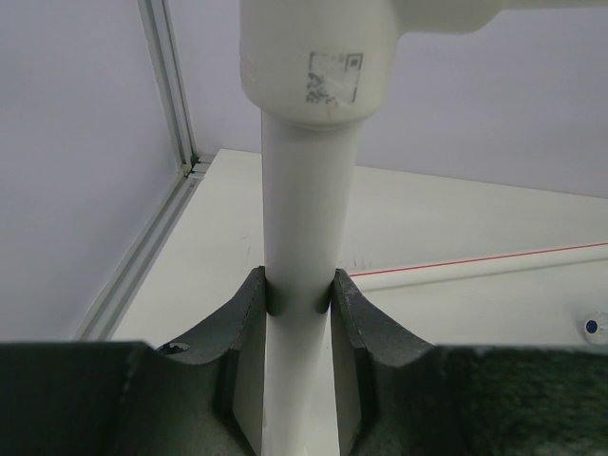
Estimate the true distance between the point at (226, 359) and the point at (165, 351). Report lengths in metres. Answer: 0.015
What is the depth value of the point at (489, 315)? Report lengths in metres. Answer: 0.449
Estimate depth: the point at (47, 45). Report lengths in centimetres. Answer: 36.6
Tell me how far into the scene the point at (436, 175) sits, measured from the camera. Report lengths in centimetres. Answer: 64.0
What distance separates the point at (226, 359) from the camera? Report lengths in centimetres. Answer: 6.4
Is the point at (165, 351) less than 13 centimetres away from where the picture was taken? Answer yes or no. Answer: Yes.
